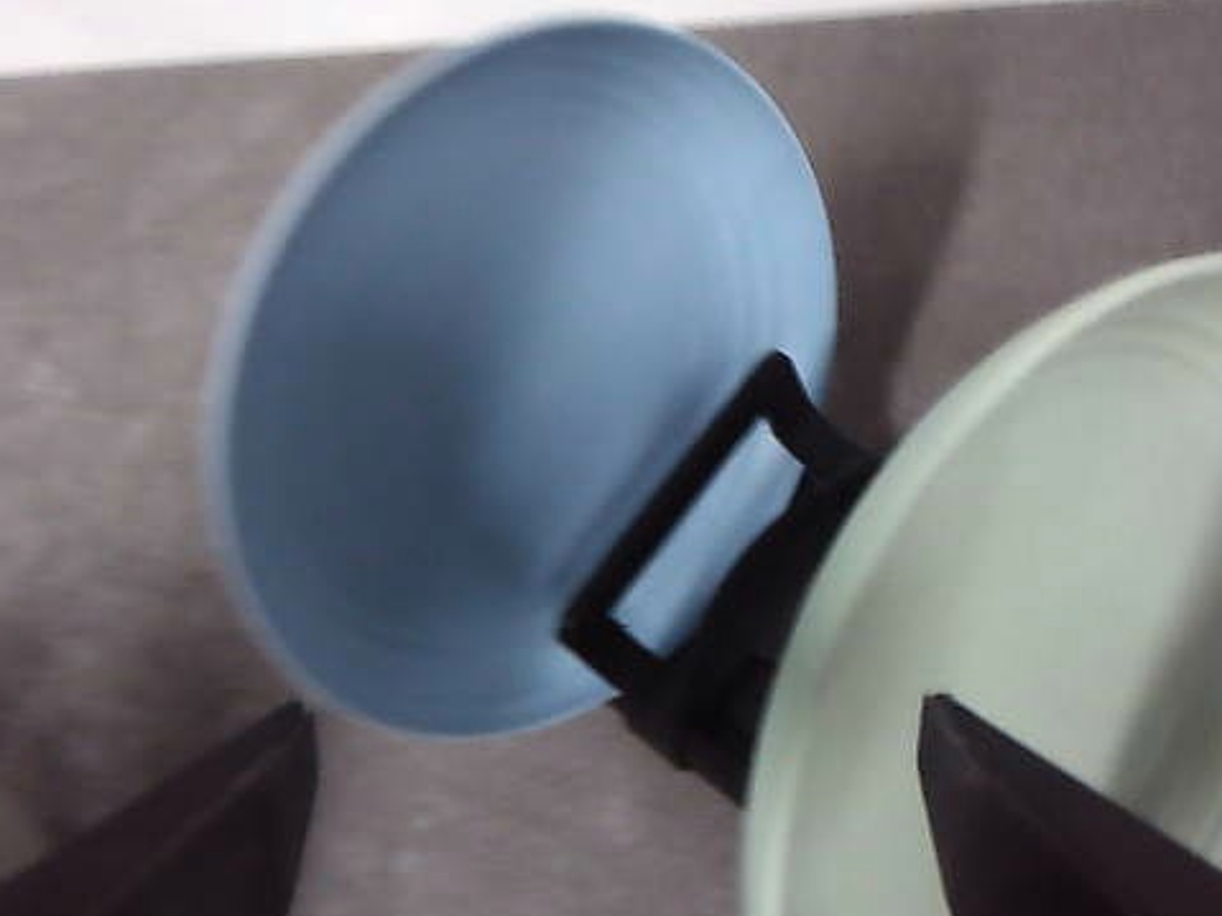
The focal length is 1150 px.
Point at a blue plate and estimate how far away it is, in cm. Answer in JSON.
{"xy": [508, 287], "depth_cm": 32.0}
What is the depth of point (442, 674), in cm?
33.0
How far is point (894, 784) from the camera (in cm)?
22.5
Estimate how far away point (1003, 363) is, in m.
0.191
